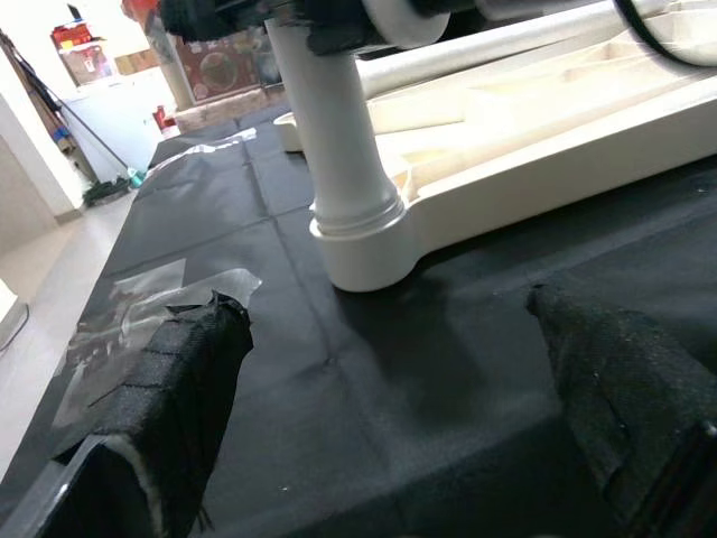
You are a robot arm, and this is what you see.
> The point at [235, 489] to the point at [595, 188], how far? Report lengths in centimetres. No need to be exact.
The point at [595, 188] lies at a distance from the point at [235, 489] of about 27 cm.
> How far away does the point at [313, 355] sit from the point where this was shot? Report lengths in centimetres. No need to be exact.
The z-distance from the camera to the point at [313, 355] is 23 cm.
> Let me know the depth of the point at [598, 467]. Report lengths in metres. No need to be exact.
From the lens, the point at [598, 467] is about 0.08 m away.
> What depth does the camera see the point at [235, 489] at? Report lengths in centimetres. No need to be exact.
The z-distance from the camera to the point at [235, 489] is 18 cm.
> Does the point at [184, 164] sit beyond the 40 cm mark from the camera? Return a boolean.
true
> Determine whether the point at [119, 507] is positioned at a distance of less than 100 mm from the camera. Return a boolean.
true
